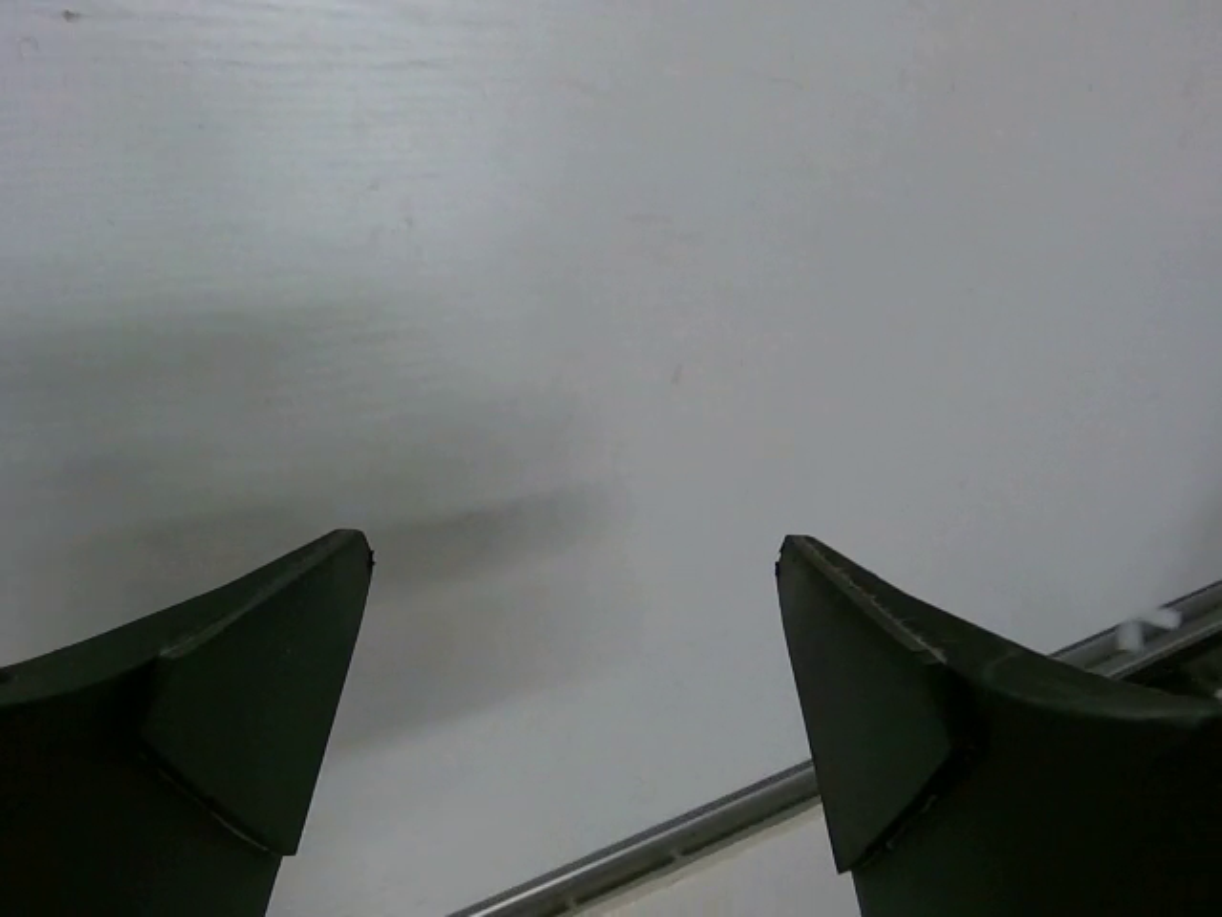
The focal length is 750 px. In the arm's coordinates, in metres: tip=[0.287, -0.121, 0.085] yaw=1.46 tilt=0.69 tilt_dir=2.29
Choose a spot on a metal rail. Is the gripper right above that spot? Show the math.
Metal rail: pixel (669, 841)
Spot straight below the gripper: (448, 435)
Offset right in the image ~ 0.087 m
Offset up in the image ~ -0.214 m
Image right, in the arm's axes = (cos(yaw), sin(yaw)) = (cos(1.46), sin(1.46)) = (0.111, 0.994)
Image up, in the arm's axes = (-sin(yaw), cos(yaw)) = (-0.994, 0.111)
Move = offset right * image right + offset up * image up = 0.087 * (0.111, 0.994) + (-0.214) * (-0.994, 0.111) = (0.222, 0.063) m
Goal = tip + move = (0.287, -0.121) + (0.222, 0.063) = (0.509, -0.058) m
Length of the move = sqrt(0.222**2 + 0.063**2) = 0.231 m
Lined up (within 0.02 m)? 0.231 >= 0.02, so no
